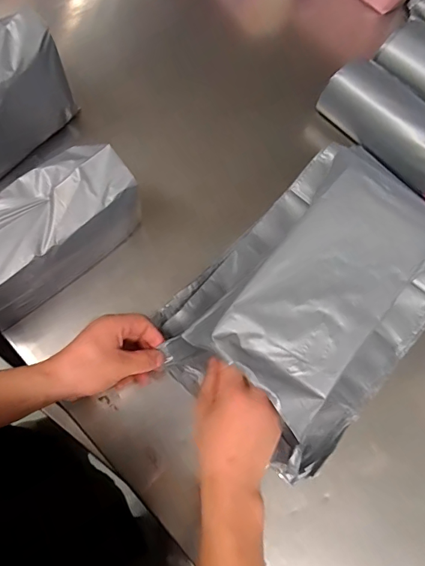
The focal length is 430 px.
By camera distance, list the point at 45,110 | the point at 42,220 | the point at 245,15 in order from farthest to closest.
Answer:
the point at 245,15, the point at 45,110, the point at 42,220

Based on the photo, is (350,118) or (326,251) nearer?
(326,251)

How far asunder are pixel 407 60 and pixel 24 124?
1.821 feet

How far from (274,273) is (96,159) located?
0.738 feet

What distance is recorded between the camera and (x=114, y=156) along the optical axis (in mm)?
456

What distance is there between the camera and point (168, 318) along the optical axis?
534 mm

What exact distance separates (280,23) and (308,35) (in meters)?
0.07

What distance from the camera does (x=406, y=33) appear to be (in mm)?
627

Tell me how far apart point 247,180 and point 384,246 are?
25.9 cm

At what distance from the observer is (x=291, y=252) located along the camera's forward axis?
47.3 cm

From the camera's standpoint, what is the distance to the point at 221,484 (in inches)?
15.74

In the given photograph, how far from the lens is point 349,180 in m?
0.50

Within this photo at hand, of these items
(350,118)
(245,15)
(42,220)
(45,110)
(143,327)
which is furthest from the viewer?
(245,15)

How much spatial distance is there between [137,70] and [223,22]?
0.19 meters

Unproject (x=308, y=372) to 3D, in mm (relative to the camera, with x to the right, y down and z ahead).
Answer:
(95, 88, 446)

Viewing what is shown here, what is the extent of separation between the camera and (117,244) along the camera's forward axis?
56.5 centimetres

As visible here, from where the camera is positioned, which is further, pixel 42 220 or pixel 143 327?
pixel 143 327

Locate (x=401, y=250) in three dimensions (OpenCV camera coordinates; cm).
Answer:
(20.9, -3.7, 49.1)

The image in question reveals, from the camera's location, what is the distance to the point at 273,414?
421mm

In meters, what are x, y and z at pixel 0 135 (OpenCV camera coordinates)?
(-0.270, -0.187, 0.520)

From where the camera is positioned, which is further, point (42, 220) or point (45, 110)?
point (45, 110)

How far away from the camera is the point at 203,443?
0.41 m

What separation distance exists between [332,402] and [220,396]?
15.4 cm
